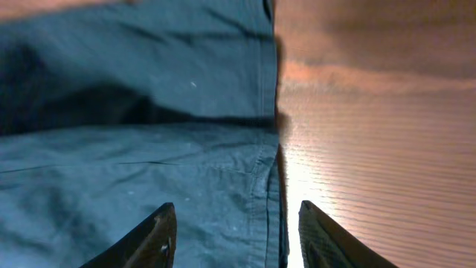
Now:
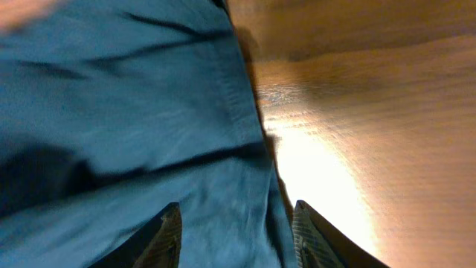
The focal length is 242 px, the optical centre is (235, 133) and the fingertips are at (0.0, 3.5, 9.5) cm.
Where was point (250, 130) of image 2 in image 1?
[268, 105]
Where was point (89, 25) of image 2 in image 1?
[180, 11]
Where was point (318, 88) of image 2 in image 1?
[320, 86]
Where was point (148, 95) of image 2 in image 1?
[209, 62]
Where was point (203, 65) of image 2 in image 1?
[250, 52]
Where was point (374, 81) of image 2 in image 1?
[356, 89]
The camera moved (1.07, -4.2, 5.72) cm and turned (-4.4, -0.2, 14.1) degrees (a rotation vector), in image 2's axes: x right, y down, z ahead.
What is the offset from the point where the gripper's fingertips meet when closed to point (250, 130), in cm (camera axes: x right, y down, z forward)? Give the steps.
Same point in image 1: (268, 105)
Lens distortion: small
Without the rotation = (268, 105) rotated by (4.4, 0.2, -14.1) degrees = (259, 79)
Shift in y = 79 − 130 = -51 px
Pixels from centre = 79 − 133 = -54 px
Depth = (focal length × move down − pixels from centre × move ahead) / shift = (242 × (-4.2) − (-54) × 5.72) / (-51) = (-1016.4 − (-308.88)) / (-51) = -707.52 / (-51) = 13.9 cm
Right of the camera = (x − centre x) × depth / focal length = (250 − 235) × 13.9 / 242 = 0.9 cm
Down from the camera = (y − centre y) × depth / focal length = (130 − 133) × 13.9 / 242 = -0.2 cm
Offset = (right, down, depth) − fingertips = (0.9, -0.2, 13.9) − (0.0, 3.5, 9.5) = (0.9, -3.7, 4.4) cm
Between the fingers? no
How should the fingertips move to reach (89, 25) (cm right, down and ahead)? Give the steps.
Same point in image 1: (180, 11)
Lens distortion: small
Without the rotation = (180, 11) rotated by (4.4, 0.2, -14.1) degrees = (147, 5)
Shift in x = 147 − 89 = 58 px
Pixels from centre = 147 − 235 = -88 px
Depth = (focal length × move right − pixels from centre × move ahead) / shift = (242 × 1.07 − (-88) × 5.72) / 58 = (258.94 − (-503.36)) / 58 = 762.3 / 58 = 13.1 cm
Right of the camera = (x − centre x) × depth / focal length = (89 − 235) × 13.1 / 242 = -7.9 cm
Down from the camera = (y − centre y) × depth / focal length = (25 − 133) × 13.1 / 242 = -5.8 cm
Offset = (right, down, depth) − fingertips = (-7.9, -5.8, 13.1) − (0.0, 3.5, 9.5) = (-7.9, -9.3, 3.6) cm
Between the fingers? no
